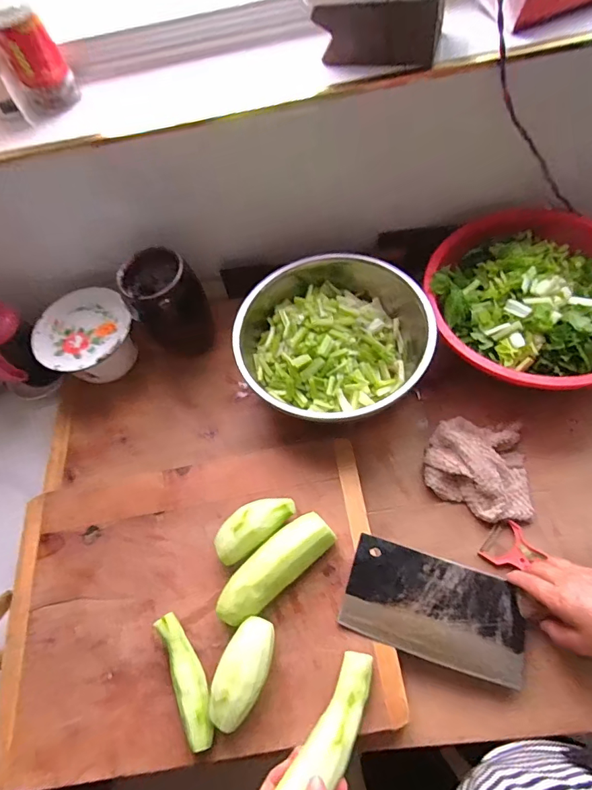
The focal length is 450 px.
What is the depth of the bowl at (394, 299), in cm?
60.7
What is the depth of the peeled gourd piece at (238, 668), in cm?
45.0
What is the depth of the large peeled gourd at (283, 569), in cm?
49.1
